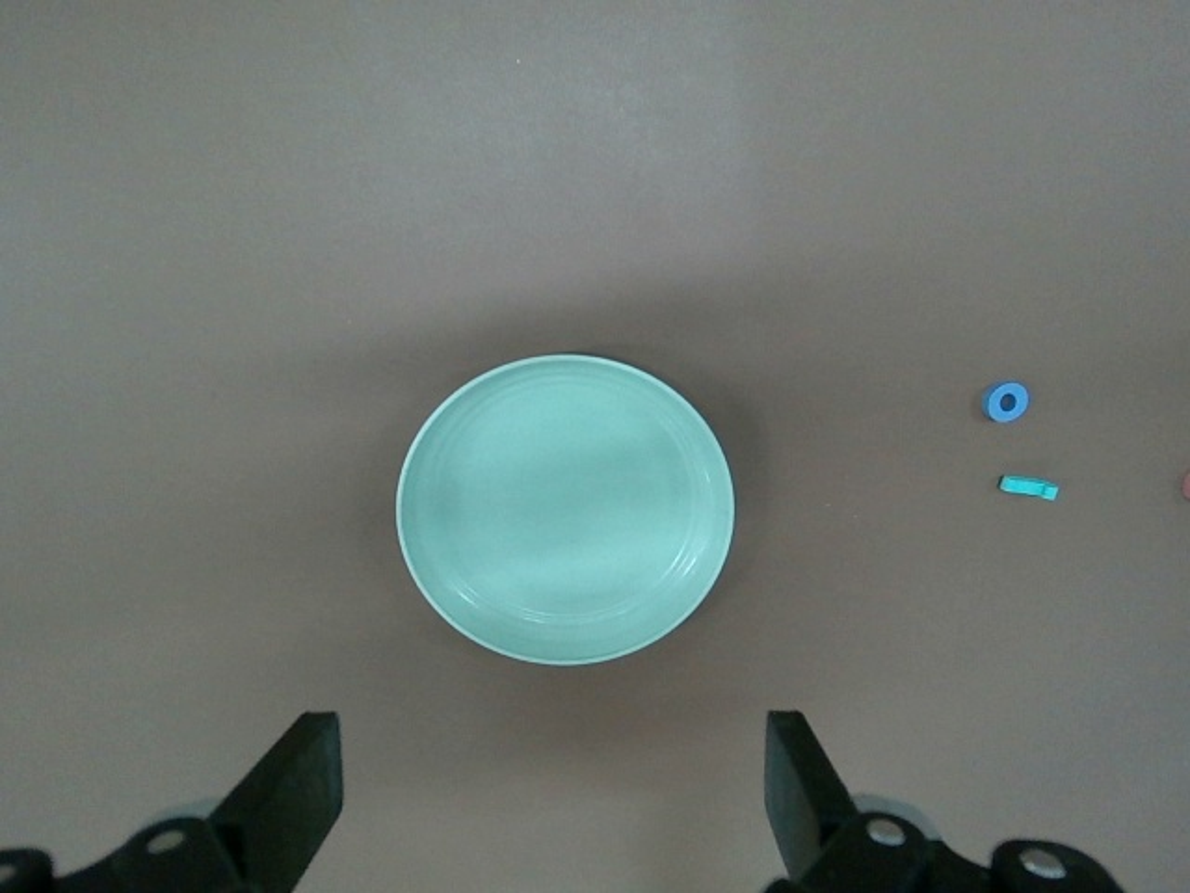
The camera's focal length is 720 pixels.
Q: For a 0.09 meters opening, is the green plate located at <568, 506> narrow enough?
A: no
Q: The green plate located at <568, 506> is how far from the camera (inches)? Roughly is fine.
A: The camera is separated from the green plate located at <568, 506> by 17 inches.
